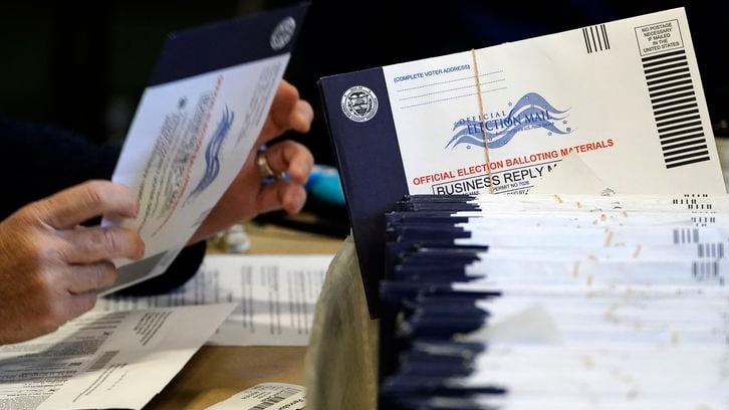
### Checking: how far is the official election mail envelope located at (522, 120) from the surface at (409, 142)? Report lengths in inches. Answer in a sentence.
A straight line from the official election mail envelope located at (522, 120) to the surface at (409, 142) would be 2.9 inches long.

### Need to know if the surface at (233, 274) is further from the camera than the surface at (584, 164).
Yes.

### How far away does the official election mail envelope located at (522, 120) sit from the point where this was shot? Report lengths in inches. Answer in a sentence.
The estimated depth of the official election mail envelope located at (522, 120) from the camera is 33.0 inches.

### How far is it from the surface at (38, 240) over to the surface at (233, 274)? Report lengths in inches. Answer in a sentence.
The straight-line distance between the surface at (38, 240) and the surface at (233, 274) is 9.9 inches.

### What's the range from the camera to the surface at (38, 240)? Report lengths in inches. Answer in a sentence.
From where the picture was taken, the surface at (38, 240) is about 38.8 inches away.

